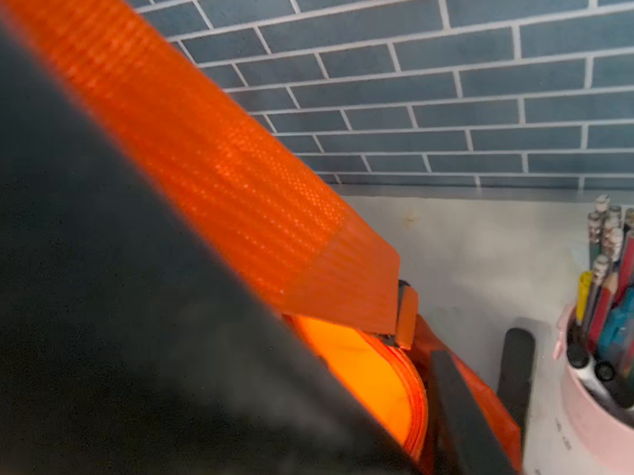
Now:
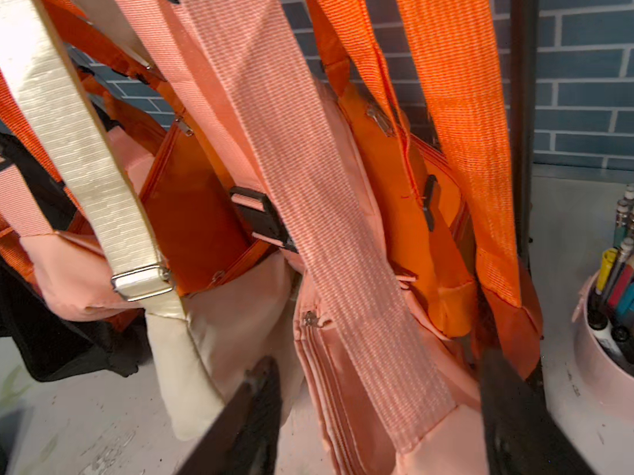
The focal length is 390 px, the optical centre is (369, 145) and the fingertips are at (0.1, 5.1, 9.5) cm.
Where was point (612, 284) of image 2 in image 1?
[591, 312]
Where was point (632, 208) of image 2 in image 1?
[604, 222]
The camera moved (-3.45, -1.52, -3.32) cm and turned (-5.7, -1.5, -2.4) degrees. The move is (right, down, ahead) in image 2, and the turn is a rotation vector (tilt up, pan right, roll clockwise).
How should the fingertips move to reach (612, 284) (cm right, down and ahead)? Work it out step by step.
Match in image 1: (591, 312)
Lens distortion: small
Corrected for the turn = (591, 312) rotated by (5.7, 1.5, 2.4) degrees = (590, 279)
Parallax in x = 590 - 612 = -22 px
Pixels from centre = 590 - 369 = 221 px
Depth = (focal length * move right - pixels from centre * move ahead) / parallax = (390 * (-3.45) - 221 * (-3.32)) / (-22) = (-1345.5 - (-733.72)) / (-22) = -611.78 / (-22) = 27.8 cm
Right of the camera: about 17.4 cm
Down from the camera: about 9.2 cm
From the fingertips = (right, down, depth) - fingertips = (17.4, 9.2, 27.8) - (0.1, 5.1, 9.5) = (17.3, 4.1, 18.3) cm
Between the fingers? no
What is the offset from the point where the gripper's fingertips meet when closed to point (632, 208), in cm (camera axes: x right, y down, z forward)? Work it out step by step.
Match in image 1: (604, 222)
Lens distortion: small
Corrected for the turn = (604, 222) rotated by (5.7, 1.5, 2.4) degrees = (612, 193)
Parallax in x = 612 - 632 = -20 px
Pixels from centre = 612 - 369 = 243 px
Depth = (focal length * move right - pixels from centre * move ahead) / parallax = (390 * (-3.45) - 243 * (-3.32)) / (-20) = (-1345.5 - (-806.76)) / (-20) = -538.74 / (-20) = 26.9 cm
Right of the camera: about 18.2 cm
Down from the camera: about 4.1 cm
From the fingertips = (right, down, depth) - fingertips = (18.2, 4.1, 26.9) - (0.1, 5.1, 9.5) = (18.1, -1.0, 17.4) cm
Between the fingers? no
